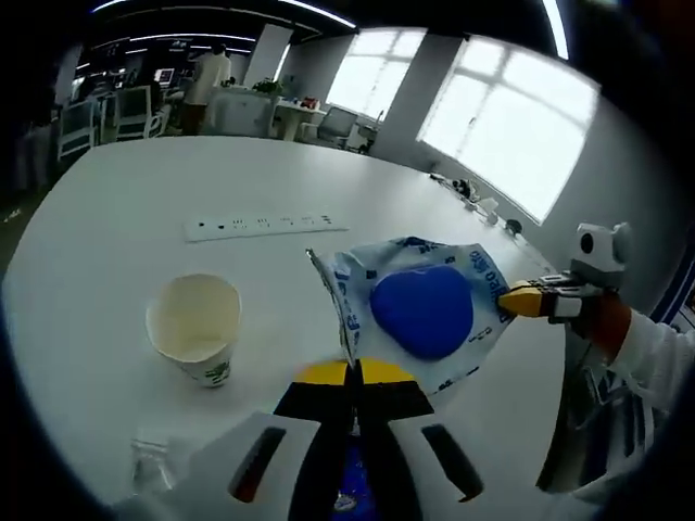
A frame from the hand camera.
<question>What depth does the camera see the surface at (430, 97) at, in feet?</question>
<answer>7.2 feet.</answer>
<question>Quick one: depth of the surface at (303, 73), in feet?</question>
<answer>13.2 feet.</answer>
<question>Need the farther of the surface at (411, 284) and the surface at (455, 394) from the camera.</question>
<answer>The surface at (455, 394).</answer>
<question>is the surface at (192, 391) nearer to camera compared to the surface at (342, 149)</question>
<answer>Yep.</answer>
<question>Camera-to-surface at (279, 89) range, in feet?</question>
<answer>8.5 feet.</answer>
<question>Find the distance between the surface at (430, 97) and the surface at (192, 391). In feet, please.</question>
<answer>10.2 feet.</answer>
<question>The surface at (455, 394) from the surface at (303, 73), distance, in feet?</question>
<answer>20.0 feet.</answer>
